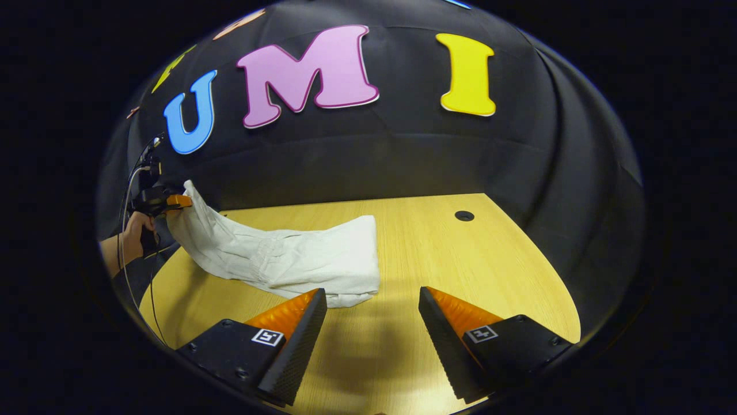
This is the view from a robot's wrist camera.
> Can you tell how far point 238,163 is from the camera? (in meters) Tell me briefly.
Approximately 0.460 metres.
> distance from camera to point 287,297? (in meters) Tell me briefly.
Roughly 0.276 metres.
> Depth to the table located at 471,270, please. (in meters) Answer in a sentence.
That's 0.295 metres.
> Say the depth of the trousers located at 288,256. (in meters) Tell me briefly.
Depth: 0.379 metres.
> What distance is point 341,285 from the camera at? (in meters) Tell me briefly.
0.272 metres, roughly.
> Roughly how far is the table located at 471,270 from the trousers located at 288,256 in the actual scene? (in meters) Tell me briefly.
Close to 0.389 metres.
> Please tell me the depth of point 401,350 as seen from the camera. (in meters) Tell me briefly.
Close to 0.183 metres.
